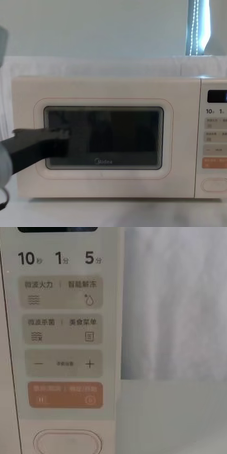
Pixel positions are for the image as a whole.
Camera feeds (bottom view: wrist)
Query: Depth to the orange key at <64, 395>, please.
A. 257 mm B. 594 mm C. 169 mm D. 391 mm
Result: A.
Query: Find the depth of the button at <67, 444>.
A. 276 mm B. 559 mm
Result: A.
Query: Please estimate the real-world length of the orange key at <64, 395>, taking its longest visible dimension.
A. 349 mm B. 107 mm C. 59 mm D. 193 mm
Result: C.
